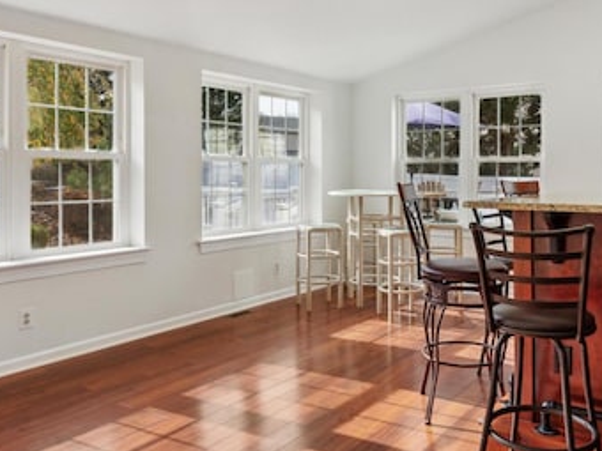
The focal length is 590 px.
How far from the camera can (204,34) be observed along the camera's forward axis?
4643 millimetres

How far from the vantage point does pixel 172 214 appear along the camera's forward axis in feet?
15.9

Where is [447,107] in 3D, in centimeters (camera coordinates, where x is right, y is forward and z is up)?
(153, 594, 124)

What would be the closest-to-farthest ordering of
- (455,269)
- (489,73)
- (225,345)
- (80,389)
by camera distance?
(455,269), (80,389), (225,345), (489,73)

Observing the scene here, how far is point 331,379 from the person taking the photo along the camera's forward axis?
3679mm

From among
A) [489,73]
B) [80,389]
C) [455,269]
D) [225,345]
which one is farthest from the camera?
[489,73]

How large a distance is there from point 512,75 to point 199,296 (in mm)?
3503

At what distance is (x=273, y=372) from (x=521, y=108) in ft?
11.3

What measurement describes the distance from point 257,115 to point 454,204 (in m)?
2.20

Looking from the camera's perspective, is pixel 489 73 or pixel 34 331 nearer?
pixel 34 331

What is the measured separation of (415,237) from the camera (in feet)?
11.3

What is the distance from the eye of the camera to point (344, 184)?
21.7 feet

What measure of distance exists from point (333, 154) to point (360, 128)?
0.48 metres

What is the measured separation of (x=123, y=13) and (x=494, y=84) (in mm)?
3404

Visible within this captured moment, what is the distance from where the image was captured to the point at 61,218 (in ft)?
14.0

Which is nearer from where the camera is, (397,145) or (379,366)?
(379,366)

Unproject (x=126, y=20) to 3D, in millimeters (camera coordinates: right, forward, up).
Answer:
(-1215, 4162, 1452)

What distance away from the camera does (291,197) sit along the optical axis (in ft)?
20.4

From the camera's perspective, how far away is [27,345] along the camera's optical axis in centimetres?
401

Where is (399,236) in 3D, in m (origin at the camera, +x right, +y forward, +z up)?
(0.87, 5.14, -0.09)

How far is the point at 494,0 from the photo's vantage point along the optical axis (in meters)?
4.81

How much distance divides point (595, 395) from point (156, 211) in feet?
11.1

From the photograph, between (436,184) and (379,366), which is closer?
(379,366)
